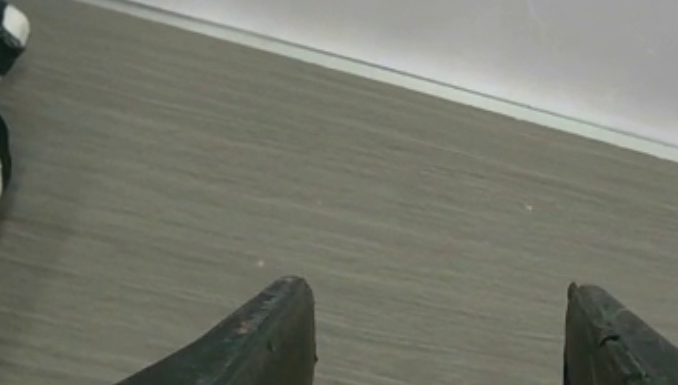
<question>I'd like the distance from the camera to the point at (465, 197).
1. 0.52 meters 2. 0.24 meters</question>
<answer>1</answer>
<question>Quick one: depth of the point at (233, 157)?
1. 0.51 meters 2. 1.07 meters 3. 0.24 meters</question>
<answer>1</answer>
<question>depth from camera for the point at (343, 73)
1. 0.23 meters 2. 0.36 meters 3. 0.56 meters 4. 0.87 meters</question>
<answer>3</answer>
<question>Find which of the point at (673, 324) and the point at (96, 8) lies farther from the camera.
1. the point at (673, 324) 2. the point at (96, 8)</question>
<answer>2</answer>
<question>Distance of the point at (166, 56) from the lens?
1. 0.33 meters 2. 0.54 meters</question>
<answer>2</answer>
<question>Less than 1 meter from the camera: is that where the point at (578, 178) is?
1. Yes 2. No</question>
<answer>1</answer>
